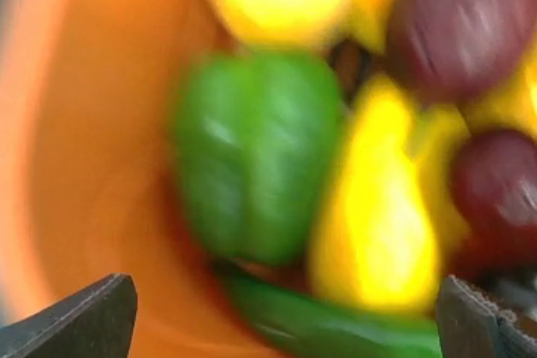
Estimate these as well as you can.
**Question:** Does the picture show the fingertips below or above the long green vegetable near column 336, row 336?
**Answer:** Above

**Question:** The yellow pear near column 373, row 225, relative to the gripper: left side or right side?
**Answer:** Right

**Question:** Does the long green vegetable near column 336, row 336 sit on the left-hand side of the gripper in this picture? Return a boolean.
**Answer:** False

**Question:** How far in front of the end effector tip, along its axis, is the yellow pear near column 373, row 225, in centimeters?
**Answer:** Approx. 6.0 cm

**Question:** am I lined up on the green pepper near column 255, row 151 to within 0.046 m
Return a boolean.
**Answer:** True

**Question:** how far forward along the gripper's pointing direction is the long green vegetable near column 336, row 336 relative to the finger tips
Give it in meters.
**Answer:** Approx. 0.022 m

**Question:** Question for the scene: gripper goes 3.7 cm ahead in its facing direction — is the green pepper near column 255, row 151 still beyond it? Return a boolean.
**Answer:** True

